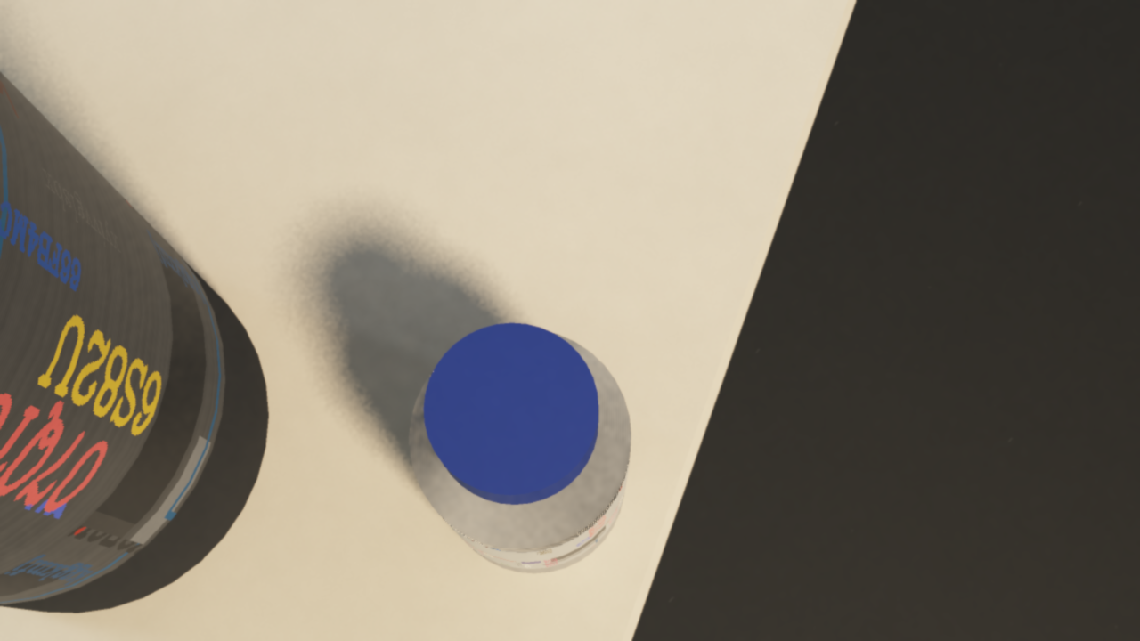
Question: Measure pixel (0, 397) to the bottle at (523, 446), straight line.
Answer: Straight line: 0.083 meters.

Question: Give me the depth of the bottle at (523, 446).
Answer: That's 0.233 meters.

Question: What's the distance to pixel (393, 151) from the camera position?
Answer: 0.344 meters, roughly.

Question: which is deeper pixel (33, 380) or pixel (60, 561)
Answer: Pixel (60, 561), I'd say.

Question: Let me check the distance from pixel (60, 561) to pixel (211, 531).
Answer: ~0.058 meters

